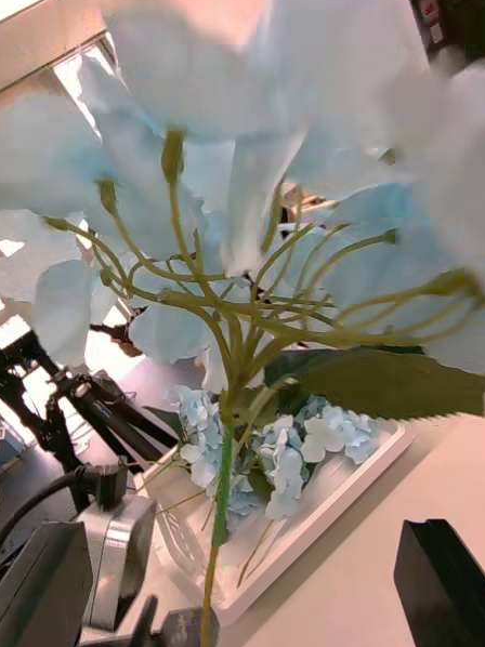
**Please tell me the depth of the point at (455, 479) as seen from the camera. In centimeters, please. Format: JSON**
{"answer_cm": 51.7}

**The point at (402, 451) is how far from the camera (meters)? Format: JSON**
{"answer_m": 0.573}

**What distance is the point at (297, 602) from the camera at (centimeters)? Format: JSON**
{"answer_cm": 50.1}

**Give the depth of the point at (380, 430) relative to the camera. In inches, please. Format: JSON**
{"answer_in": 23.6}

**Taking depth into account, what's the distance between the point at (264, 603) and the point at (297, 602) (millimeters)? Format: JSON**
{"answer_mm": 48}

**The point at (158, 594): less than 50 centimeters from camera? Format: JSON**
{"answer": false}

